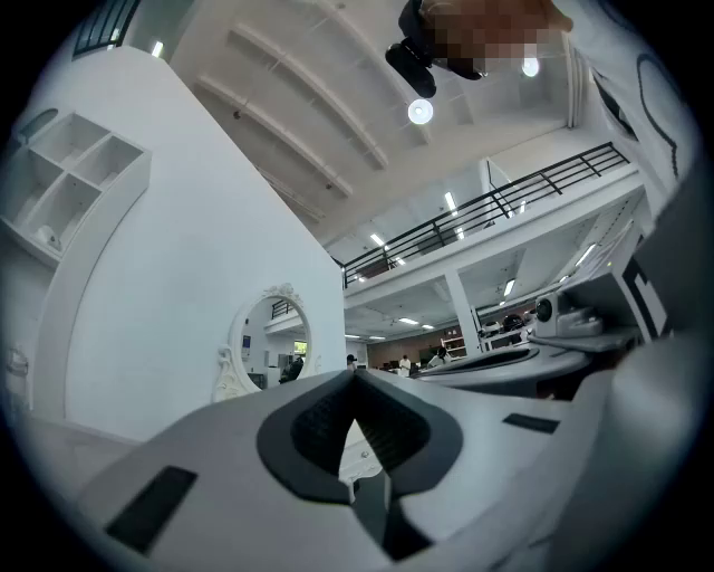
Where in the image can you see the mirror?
[275,330]

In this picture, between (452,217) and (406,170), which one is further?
(406,170)

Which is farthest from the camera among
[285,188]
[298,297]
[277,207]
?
[285,188]

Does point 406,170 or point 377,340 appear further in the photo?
point 377,340

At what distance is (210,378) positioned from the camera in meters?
0.579

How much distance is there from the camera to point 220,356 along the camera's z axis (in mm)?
656

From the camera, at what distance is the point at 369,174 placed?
15.192 feet

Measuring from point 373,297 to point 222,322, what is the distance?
3113mm

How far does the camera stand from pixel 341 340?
4.488 ft

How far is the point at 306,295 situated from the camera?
124.6 cm

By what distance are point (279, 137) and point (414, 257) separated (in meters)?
4.544

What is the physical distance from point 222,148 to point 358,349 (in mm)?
6708

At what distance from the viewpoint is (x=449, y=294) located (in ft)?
13.771

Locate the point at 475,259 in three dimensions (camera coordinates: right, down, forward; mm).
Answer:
(2085, -402, 2543)

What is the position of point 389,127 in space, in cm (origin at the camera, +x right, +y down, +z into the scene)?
(90.4, -404.2, 343.1)

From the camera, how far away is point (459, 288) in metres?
2.560

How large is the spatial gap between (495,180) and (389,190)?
122.08 inches

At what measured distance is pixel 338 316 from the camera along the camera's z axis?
1452mm
